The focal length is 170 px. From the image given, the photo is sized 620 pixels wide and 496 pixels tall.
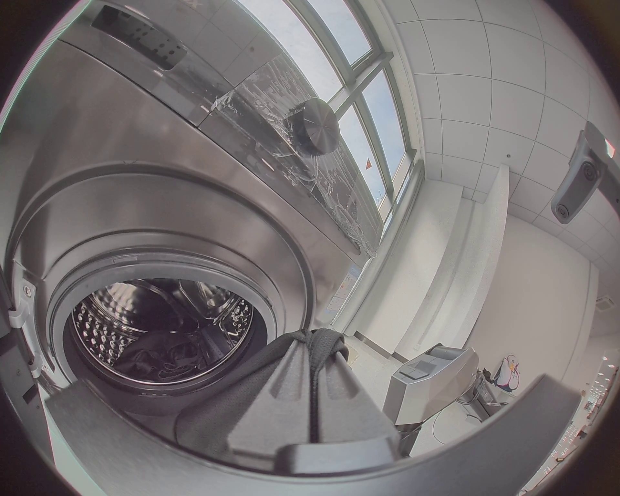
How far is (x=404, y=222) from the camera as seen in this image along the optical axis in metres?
2.228

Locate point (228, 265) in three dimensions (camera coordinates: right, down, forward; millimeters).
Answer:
(-83, 19, 162)

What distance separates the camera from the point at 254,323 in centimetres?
29.0

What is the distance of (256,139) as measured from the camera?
0.123 m

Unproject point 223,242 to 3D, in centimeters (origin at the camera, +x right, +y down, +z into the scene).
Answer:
(-8.3, -0.5, 15.2)

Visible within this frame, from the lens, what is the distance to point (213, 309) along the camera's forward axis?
18.81 inches

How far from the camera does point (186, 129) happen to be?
8.7cm

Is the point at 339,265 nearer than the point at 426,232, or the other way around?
the point at 339,265

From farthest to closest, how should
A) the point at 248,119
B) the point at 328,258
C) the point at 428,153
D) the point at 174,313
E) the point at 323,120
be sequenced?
the point at 428,153, the point at 174,313, the point at 328,258, the point at 323,120, the point at 248,119

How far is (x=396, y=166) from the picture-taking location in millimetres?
2009

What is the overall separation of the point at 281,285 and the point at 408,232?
2500mm

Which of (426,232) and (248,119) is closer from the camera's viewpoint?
(248,119)

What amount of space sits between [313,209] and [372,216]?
6.41 inches

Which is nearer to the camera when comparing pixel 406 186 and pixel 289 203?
pixel 289 203

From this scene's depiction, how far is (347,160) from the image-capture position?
212 mm

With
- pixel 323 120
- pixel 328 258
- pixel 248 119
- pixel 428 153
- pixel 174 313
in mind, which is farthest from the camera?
pixel 428 153

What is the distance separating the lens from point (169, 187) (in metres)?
0.101

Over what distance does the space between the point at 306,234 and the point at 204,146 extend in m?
0.144

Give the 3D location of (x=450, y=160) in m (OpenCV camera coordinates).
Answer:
(1.960, -1.203, 1.718)

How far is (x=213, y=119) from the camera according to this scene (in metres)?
0.095

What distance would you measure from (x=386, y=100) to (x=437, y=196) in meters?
1.631

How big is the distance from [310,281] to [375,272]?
2024mm

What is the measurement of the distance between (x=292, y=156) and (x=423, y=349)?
267.3cm
